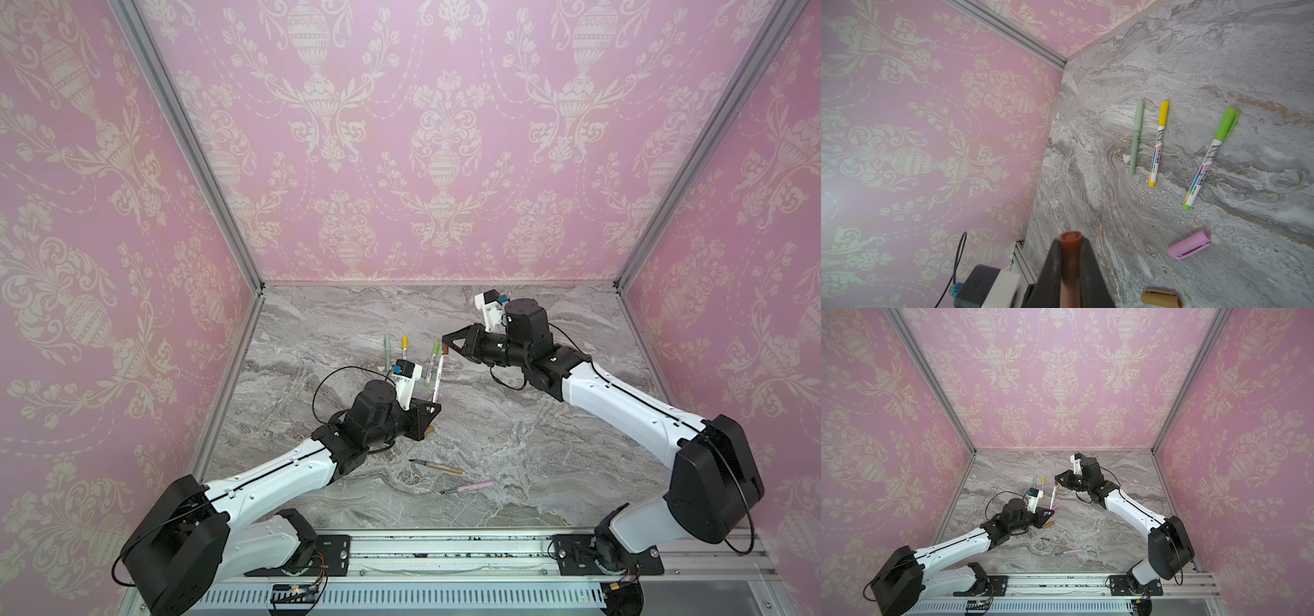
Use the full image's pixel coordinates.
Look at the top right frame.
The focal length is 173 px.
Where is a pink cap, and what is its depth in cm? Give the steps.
Position in the image: (1190, 244)
Edge pixels: (1170, 256), (1209, 235)
Size in the image = √((1209 - 1170)² + (256 - 235)²) = 44 px
Physical size ≈ 5.7 cm
Distance = focal length · physical size / size in the image = 173 · 5.7 / 44 = 22.4 cm
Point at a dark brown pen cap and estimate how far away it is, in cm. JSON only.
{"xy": [1070, 249], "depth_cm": 8.4}
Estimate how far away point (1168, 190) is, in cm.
27.9
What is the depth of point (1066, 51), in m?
0.69
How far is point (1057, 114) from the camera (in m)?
0.65
